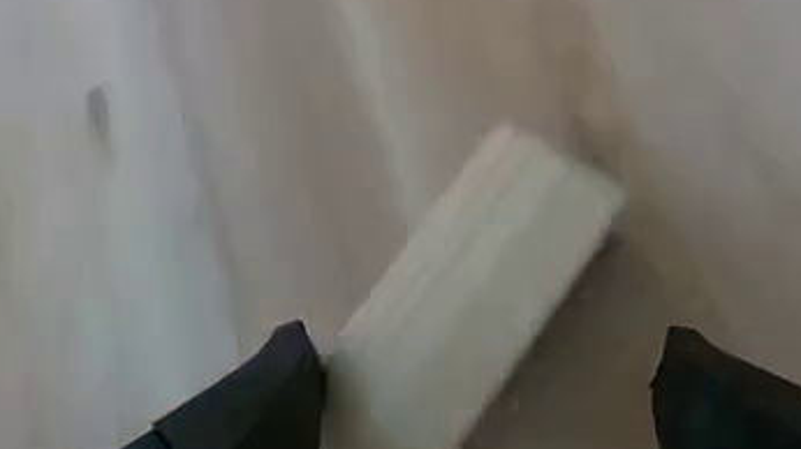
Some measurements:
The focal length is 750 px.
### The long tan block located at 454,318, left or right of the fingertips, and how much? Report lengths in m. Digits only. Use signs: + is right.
-0.004

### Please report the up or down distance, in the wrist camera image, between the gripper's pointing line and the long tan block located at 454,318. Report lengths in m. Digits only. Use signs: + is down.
-0.007

